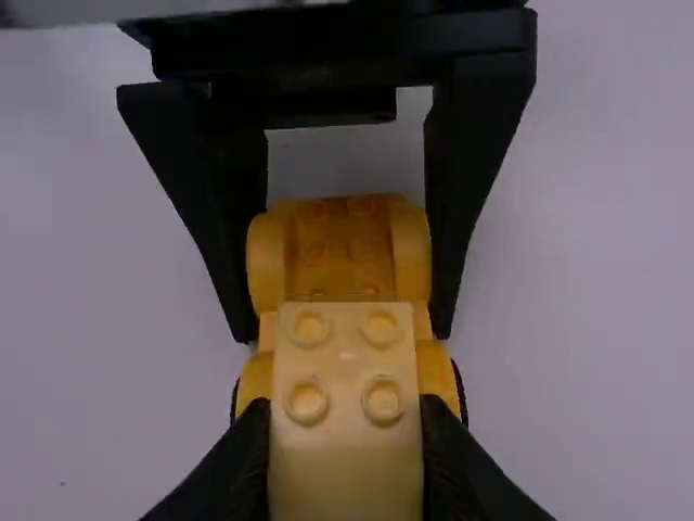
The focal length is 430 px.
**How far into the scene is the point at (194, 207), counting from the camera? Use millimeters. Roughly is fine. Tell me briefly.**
Close to 116 millimetres.

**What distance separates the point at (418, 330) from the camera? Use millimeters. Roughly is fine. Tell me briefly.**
Roughly 115 millimetres from the viewpoint.

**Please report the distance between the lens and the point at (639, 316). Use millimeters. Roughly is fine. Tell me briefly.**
Around 142 millimetres.

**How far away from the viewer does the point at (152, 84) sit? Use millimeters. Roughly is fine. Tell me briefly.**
Estimated at 101 millimetres.

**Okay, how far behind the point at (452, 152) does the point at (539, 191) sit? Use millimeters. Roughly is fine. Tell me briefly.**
About 66 millimetres further away.

